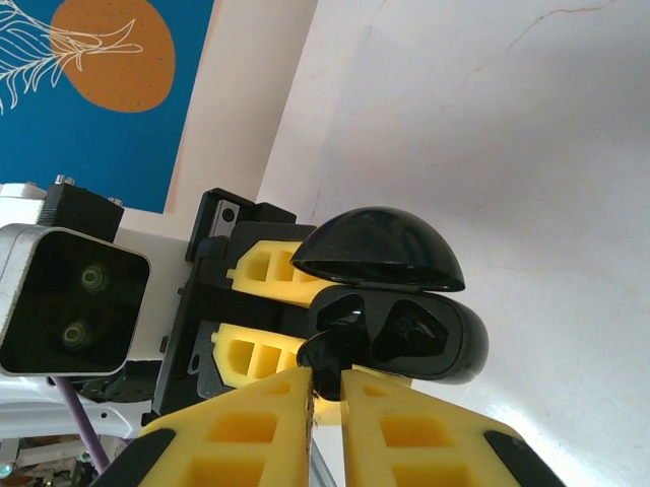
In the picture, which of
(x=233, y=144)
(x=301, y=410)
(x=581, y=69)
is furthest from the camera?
(x=233, y=144)

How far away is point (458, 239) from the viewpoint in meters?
0.289

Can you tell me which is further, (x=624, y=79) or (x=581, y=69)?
(x=581, y=69)

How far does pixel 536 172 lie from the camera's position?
246mm

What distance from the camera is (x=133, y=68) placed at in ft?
1.865

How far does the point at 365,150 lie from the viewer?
1.346 ft

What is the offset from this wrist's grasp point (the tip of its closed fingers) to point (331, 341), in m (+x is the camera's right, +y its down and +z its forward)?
(0.001, -0.010, 0.003)

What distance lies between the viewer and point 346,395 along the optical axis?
0.248 feet

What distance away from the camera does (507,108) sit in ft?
0.890

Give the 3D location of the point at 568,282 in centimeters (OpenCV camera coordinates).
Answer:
(13.6, 2.2, 22.0)

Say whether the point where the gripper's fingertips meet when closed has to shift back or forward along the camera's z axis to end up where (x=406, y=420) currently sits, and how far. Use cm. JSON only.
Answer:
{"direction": "back", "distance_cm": 2.4}

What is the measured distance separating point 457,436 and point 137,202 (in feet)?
2.197

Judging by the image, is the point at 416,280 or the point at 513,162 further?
the point at 513,162

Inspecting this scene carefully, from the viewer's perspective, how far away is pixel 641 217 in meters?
0.195

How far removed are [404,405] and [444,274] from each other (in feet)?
0.094

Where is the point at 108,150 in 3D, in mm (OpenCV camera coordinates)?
(-323, -140, 595)

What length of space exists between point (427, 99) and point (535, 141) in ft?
0.389

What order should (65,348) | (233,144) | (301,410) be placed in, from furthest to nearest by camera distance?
(233,144), (65,348), (301,410)

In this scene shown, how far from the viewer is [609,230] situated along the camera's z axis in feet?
0.674

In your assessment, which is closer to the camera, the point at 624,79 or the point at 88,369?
the point at 88,369

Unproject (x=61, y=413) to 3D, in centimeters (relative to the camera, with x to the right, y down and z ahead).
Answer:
(-24.6, 16.0, 37.1)

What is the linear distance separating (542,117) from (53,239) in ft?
0.870

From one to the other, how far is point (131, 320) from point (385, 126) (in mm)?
313

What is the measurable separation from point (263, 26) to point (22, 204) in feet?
1.936

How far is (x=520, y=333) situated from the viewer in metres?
0.238

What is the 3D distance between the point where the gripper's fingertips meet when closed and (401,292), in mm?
28

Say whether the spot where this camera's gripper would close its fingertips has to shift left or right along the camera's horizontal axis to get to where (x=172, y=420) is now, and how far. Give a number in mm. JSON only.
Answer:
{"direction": "left", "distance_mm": 26}
